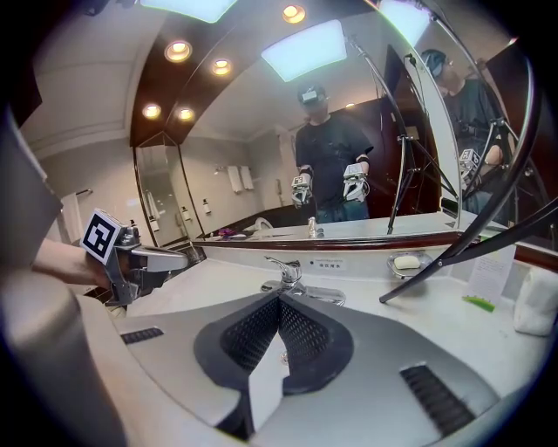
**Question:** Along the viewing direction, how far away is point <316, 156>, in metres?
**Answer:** 0.829 m

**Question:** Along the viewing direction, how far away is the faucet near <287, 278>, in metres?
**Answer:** 0.322 m

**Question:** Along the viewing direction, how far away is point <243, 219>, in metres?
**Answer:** 1.866 m

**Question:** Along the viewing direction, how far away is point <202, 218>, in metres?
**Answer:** 1.389 m

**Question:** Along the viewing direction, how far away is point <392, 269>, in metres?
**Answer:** 0.234 m

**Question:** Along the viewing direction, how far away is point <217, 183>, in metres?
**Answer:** 1.548 m

